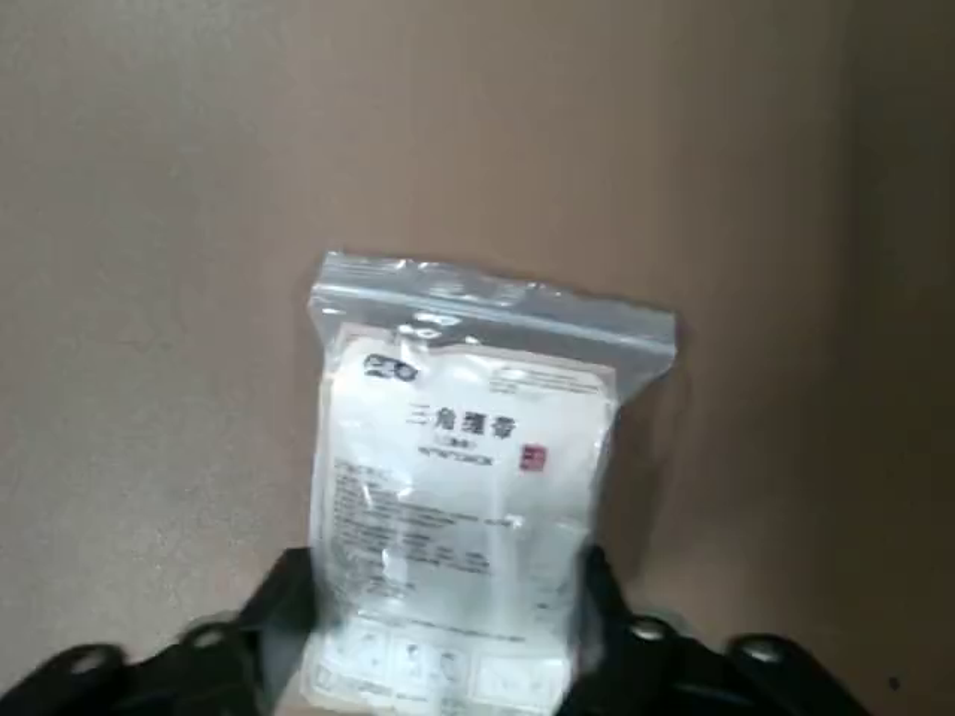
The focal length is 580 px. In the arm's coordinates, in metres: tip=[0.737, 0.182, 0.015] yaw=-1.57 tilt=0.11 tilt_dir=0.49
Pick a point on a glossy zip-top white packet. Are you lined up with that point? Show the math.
Glossy zip-top white packet: pixel (464, 507)
Going straight down, the gripper lands at: (447, 562)
Error right in the image ≈ 0.006 m
Error up in the image ≈ 0.021 m
Image right, in the arm's axes = (cos(yaw), sin(yaw)) = (cos(-1.57), sin(-1.57)) = (0.001, -1.000)
Image up, in the arm's axes = (-sin(yaw), cos(yaw)) = (1.000, 0.001)
Move = error right × image right + error up × image up = 0.006 × (0.001, -1.000) + 0.021 × (1.000, 0.001) = (0.021, -0.006) m
Target = tip + move = (0.737, 0.182) + (0.021, -0.006) = (0.758, 0.176) m
Distance to move = √(0.021² + (-0.006)²) = 0.022 m
Lined up (within 0.02 m)? 0.022 ≥ 0.02, so no
